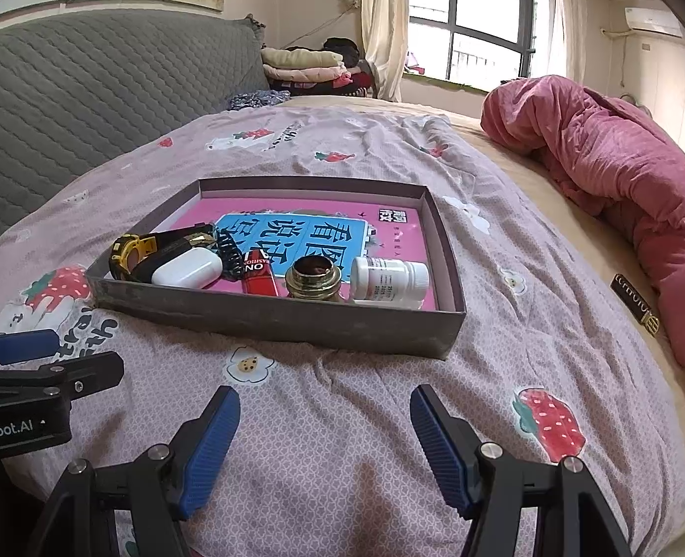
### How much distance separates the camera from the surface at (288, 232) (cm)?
Estimated at 29.8cm.

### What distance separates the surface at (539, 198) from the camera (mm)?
Depth: 514mm.

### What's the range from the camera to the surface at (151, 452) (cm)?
It's 6.2cm away.

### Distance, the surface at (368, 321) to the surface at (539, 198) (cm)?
About 55.1cm, straight-line.

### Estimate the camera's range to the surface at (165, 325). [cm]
About 20.5cm.

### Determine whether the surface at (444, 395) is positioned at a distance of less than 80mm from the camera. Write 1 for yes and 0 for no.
0

